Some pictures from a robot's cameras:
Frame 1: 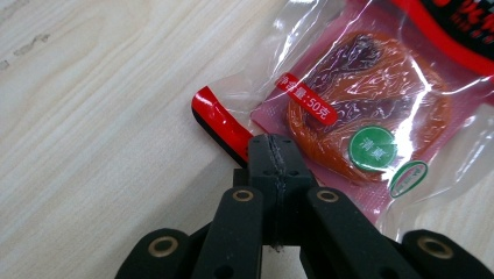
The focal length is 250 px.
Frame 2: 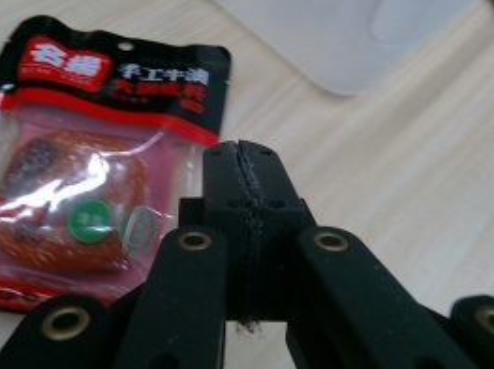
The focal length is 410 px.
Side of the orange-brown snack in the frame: left.
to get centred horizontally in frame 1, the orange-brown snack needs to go left.
